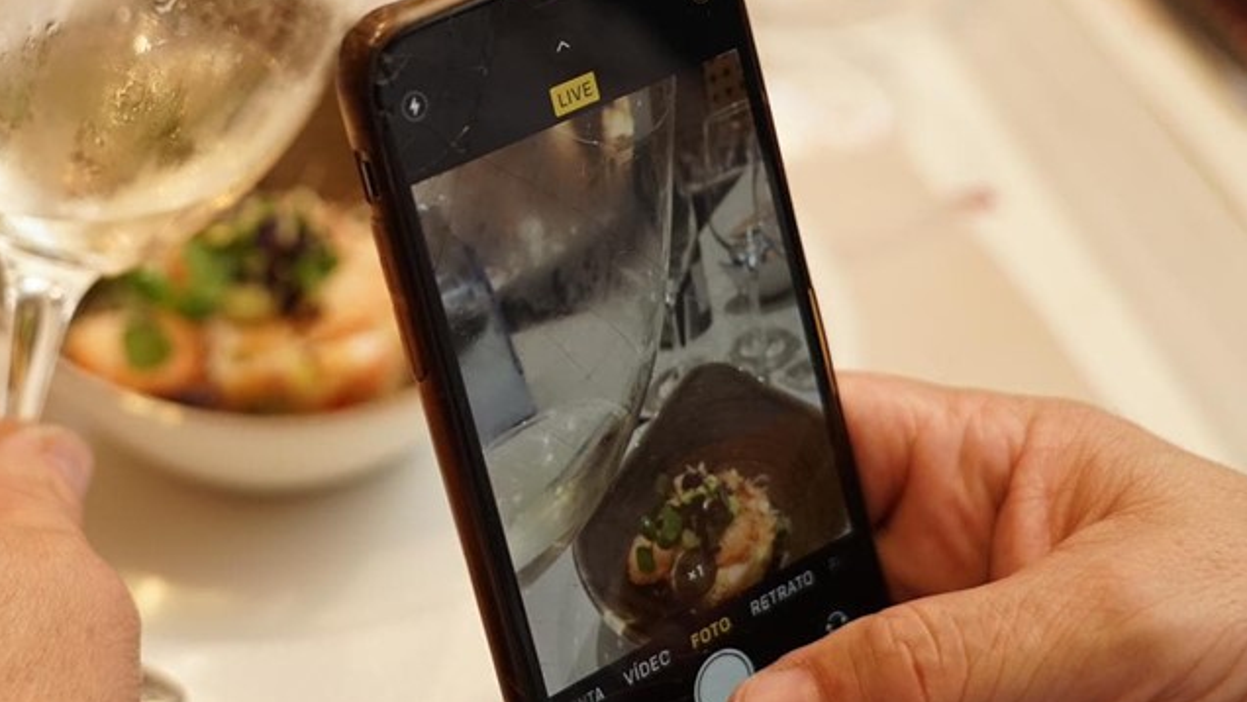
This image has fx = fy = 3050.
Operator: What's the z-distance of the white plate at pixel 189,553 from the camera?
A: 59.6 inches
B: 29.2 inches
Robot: B
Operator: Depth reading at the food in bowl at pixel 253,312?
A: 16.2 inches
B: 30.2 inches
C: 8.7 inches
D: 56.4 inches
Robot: B
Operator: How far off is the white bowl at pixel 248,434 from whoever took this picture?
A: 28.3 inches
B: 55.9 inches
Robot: A
